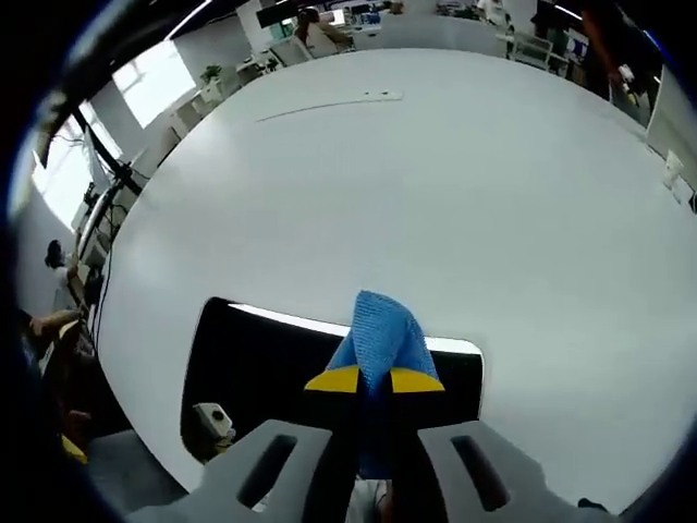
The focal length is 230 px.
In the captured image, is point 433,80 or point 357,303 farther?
point 433,80

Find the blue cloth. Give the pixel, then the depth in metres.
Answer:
[378,333], 0.106 metres

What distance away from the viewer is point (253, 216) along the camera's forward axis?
0.229m

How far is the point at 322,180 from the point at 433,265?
149 mm

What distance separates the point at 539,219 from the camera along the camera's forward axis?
0.164 meters

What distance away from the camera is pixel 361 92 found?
1.172ft

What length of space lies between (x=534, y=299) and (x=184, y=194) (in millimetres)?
506

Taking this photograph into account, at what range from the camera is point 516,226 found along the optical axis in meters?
0.166

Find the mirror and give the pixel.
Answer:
(261, 371)

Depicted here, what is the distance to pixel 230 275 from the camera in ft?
0.647

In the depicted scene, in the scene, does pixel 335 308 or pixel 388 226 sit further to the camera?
pixel 388 226

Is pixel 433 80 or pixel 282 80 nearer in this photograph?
pixel 433 80

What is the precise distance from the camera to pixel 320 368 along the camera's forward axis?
5.41 inches

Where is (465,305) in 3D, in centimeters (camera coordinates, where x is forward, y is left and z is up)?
(14.6, -7.3, -2.8)

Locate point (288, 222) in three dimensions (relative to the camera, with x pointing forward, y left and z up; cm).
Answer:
(21.3, 7.0, 4.2)

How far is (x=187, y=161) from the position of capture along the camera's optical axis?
395 mm

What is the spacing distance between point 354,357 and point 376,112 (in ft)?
1.129

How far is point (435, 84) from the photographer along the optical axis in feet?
1.122

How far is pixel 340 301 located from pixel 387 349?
6.9 centimetres
